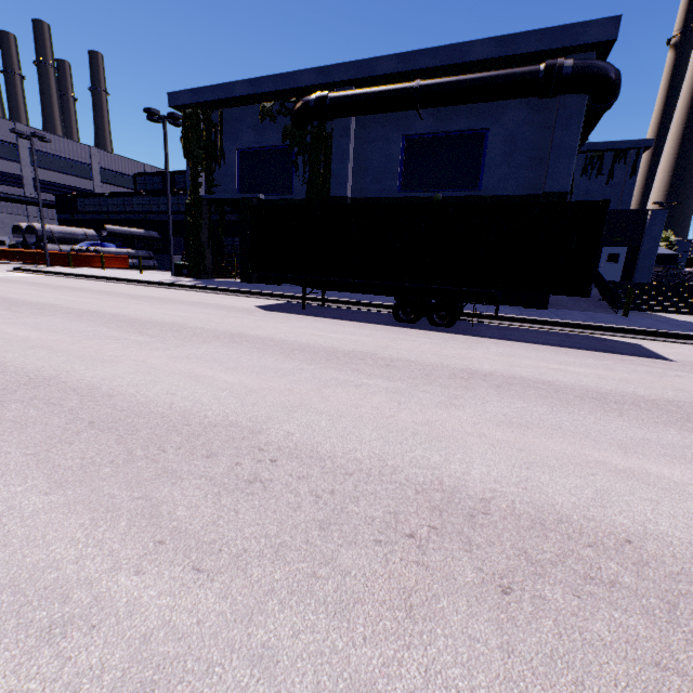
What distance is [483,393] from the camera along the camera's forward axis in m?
4.92

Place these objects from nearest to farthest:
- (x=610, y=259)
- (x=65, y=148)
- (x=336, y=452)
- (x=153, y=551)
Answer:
1. (x=153, y=551)
2. (x=336, y=452)
3. (x=610, y=259)
4. (x=65, y=148)

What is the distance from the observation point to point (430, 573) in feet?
6.37

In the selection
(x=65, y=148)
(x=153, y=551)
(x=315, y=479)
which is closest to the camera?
(x=153, y=551)

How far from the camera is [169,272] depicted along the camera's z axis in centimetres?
3247

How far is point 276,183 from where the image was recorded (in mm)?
20062

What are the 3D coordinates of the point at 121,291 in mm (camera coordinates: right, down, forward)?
(-9721, -2366, 14992)

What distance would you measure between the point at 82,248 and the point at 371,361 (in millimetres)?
37490

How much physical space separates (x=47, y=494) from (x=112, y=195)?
4563 centimetres

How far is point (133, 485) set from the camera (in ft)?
8.28

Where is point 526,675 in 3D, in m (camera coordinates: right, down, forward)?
(0.77, 1.40, 1.47)

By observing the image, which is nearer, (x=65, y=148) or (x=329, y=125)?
(x=329, y=125)

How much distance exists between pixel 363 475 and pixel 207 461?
1295 mm

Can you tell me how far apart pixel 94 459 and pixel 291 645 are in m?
2.25

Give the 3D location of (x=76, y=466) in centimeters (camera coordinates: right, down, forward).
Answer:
(-211, 94, 271)

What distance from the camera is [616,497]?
2725mm

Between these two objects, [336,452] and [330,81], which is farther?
[330,81]

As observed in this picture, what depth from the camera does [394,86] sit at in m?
15.1

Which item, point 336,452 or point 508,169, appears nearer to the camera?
point 336,452

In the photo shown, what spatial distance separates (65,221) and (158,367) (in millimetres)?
49691

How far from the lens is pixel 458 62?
14.5m

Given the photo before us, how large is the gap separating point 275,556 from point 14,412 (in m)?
3.40

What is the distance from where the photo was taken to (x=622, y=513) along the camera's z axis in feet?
8.32
